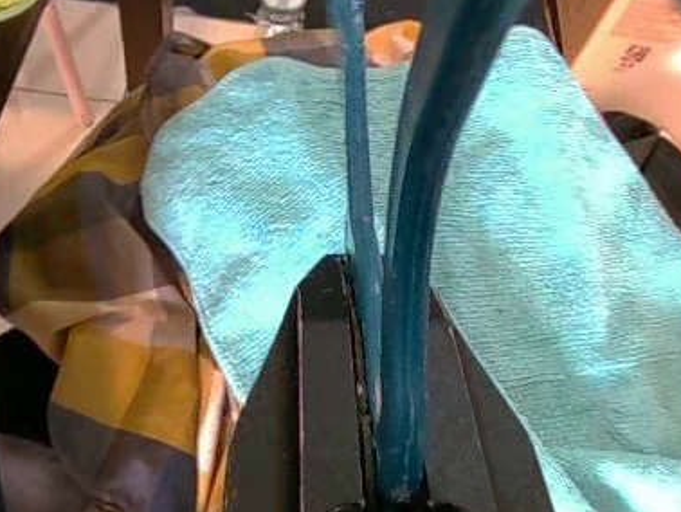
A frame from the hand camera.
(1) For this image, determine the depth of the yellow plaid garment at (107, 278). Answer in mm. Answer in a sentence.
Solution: Relative to the camera, the yellow plaid garment at (107, 278) sits at a depth of 294 mm.
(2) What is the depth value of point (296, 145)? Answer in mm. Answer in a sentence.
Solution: Relative to the camera, point (296, 145) sits at a depth of 273 mm.
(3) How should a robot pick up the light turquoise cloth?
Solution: It should pinch a fold or edge of the cloth and lift slowly, so that the checked fabric under it isn't dragged along.
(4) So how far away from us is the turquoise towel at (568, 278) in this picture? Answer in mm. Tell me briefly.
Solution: The turquoise towel at (568, 278) sits 278 mm from the camera.
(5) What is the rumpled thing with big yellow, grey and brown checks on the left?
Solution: It's a piece of plaid fabric, possibly a shirt or other garment.
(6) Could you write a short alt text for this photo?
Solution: A gripper with blue fingers points down at rumpled fabrics, seen from a wrist-mounted camera.
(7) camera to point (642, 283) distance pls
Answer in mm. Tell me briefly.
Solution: The range from the camera to point (642, 283) is 289 mm.
